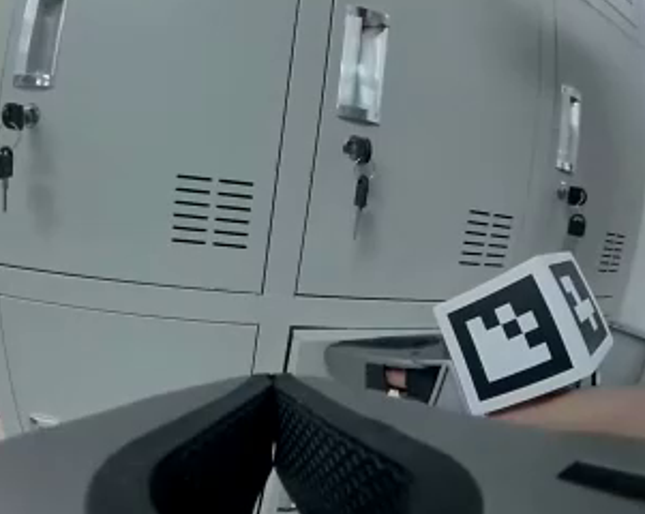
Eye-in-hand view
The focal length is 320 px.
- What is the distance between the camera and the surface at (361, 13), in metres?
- about 0.250m
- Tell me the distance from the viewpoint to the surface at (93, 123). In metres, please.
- about 0.211m
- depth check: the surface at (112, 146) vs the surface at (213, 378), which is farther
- the surface at (213, 378)
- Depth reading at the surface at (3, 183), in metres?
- about 0.194m
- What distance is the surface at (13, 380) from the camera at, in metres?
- about 0.245m
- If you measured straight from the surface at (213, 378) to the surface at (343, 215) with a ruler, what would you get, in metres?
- about 0.204m
